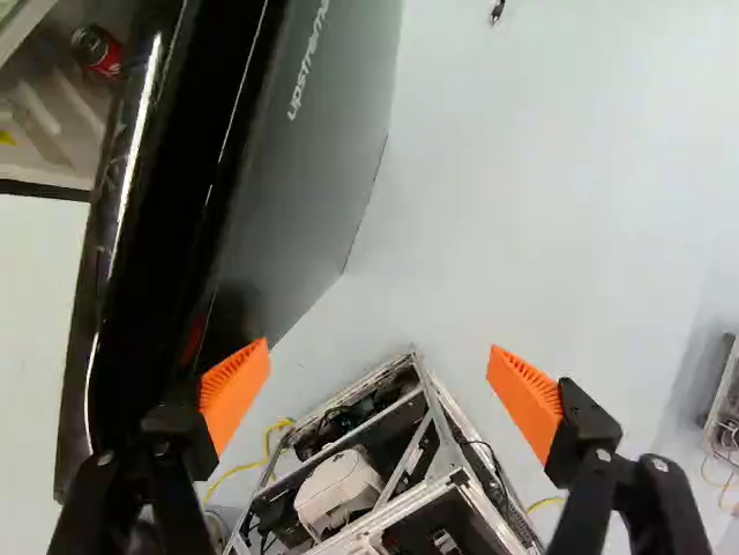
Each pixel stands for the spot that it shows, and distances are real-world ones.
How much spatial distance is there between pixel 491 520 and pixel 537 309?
0.72 metres

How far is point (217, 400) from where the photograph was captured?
12.5 cm

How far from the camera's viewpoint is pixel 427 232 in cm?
91.6

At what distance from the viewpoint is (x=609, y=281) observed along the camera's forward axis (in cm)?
95.9

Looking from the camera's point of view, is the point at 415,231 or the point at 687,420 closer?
the point at 415,231

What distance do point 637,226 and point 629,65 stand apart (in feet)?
1.66

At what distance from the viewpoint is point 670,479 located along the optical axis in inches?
3.61

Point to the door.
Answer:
(305,174)

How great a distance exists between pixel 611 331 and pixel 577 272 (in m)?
0.26

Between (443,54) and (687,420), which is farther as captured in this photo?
(687,420)

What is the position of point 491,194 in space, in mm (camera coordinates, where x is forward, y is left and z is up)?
(902, -363, 315)

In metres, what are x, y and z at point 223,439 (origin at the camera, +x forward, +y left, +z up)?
(0.129, 0.074, -0.070)

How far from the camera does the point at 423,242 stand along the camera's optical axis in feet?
3.02

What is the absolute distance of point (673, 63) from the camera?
82.6cm

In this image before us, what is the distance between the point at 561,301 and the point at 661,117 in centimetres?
66.7

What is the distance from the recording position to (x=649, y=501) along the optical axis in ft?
0.30

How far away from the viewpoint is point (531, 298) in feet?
3.16

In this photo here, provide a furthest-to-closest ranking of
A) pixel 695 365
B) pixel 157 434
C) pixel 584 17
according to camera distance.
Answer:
pixel 695 365, pixel 584 17, pixel 157 434
